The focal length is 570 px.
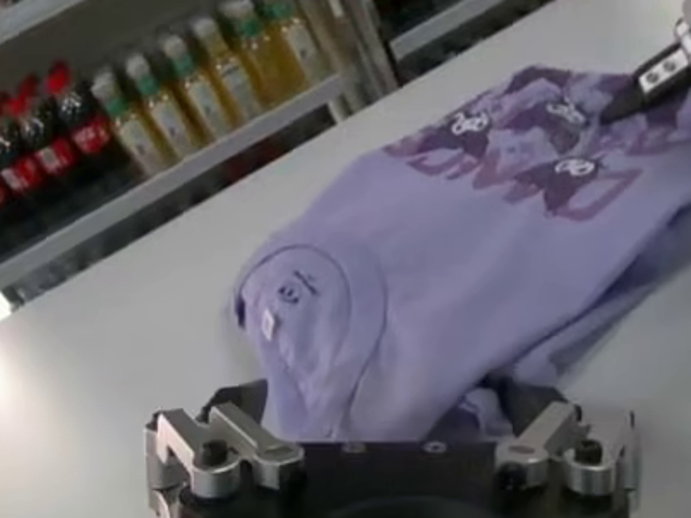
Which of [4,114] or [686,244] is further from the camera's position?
[4,114]

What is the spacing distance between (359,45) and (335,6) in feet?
0.262

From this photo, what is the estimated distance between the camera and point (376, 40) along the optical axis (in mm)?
1019

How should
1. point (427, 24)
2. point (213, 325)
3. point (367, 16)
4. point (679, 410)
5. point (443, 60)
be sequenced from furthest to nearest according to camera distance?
point (443, 60) > point (427, 24) > point (367, 16) > point (213, 325) > point (679, 410)

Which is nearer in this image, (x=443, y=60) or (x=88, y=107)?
(x=88, y=107)

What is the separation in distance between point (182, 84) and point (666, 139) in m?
0.952

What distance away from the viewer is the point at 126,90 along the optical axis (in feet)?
3.521

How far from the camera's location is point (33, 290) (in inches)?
52.05

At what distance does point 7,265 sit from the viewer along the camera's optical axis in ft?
3.466

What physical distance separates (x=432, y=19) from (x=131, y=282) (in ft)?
2.896

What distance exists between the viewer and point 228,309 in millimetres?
413

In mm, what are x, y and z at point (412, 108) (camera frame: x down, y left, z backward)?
(-152, -68, -571)

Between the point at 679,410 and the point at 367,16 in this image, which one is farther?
the point at 367,16

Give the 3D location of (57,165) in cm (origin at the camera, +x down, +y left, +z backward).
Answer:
(-17.2, 53.1, -104.0)

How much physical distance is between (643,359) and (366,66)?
89.9cm

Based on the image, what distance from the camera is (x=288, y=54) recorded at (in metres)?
1.110

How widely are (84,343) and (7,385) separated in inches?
2.85

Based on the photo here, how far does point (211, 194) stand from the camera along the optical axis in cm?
134.5

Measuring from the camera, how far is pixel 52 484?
1.104 ft

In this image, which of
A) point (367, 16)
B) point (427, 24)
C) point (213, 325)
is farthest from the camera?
point (427, 24)

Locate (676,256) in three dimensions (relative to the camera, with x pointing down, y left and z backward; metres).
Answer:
(-0.001, -0.161, -0.273)

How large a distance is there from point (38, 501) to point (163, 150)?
33.89 inches

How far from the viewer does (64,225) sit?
1.083 m
